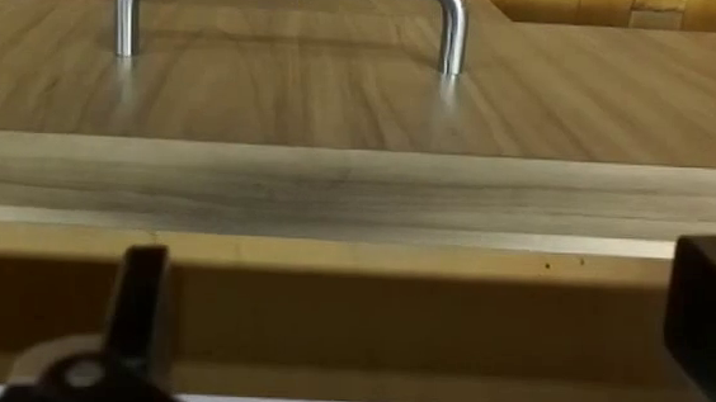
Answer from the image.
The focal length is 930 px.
Query: Give the depth of point 665,386 relative to the camera. Spell it out.
Result: Three hundred ninety-five millimetres.
Query: How far does point 390,169 lie from the point of view of this shot? Spell it out.
Result: Two hundred thirty-four millimetres.
Query: Camera-to-point 438,110 range? Spell it out.
Result: Two hundred sixty-three millimetres.
Query: How far does the camera sit from point 324,315? Spell it out.
Result: Three hundred sixty-five millimetres.
Query: Figure out whether point 668,179 or point 561,307 is nearer the camera.
Result: Point 668,179.
Query: How far does the camera sit from point 194,344? Spell it out.
Result: Three hundred sixty-three millimetres.
Query: distance from point 438,110 to point 665,386? Spell it out.
Result: One hundred ninety-four millimetres.
